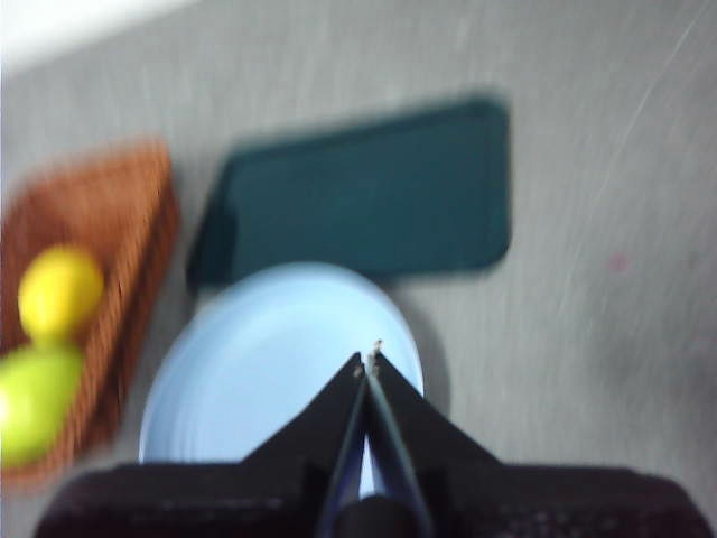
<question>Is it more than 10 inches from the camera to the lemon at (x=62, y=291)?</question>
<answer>Yep</answer>
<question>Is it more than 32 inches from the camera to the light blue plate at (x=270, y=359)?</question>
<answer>Nope</answer>
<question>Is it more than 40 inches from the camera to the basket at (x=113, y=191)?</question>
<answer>Nope</answer>
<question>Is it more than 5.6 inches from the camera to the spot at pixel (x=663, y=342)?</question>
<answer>Yep</answer>
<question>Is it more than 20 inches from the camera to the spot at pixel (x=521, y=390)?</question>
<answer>Nope</answer>
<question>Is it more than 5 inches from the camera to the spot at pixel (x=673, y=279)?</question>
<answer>Yep</answer>
